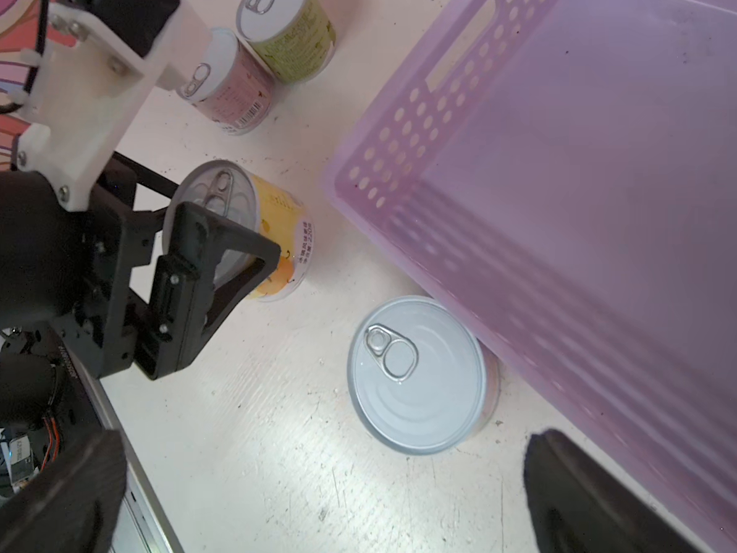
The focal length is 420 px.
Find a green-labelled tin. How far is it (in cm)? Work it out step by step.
Position in the image: (291, 22)
Opposite edges: (247, 48), (322, 7)
Apparent size = sqrt((322 - 247)^2 + (48 - 7)^2) = 85 px
Real size: about 7.5 cm
Depth = focal length * real size / apparent size = 420 * 7.5 / 85 = 37.1 cm
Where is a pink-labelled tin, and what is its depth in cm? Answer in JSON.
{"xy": [417, 374], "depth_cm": 22.1}
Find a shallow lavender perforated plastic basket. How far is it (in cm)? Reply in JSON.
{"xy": [406, 105], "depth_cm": 26.8}
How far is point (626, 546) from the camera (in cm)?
6.5
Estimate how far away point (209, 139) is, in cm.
44.6
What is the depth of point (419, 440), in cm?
21.2
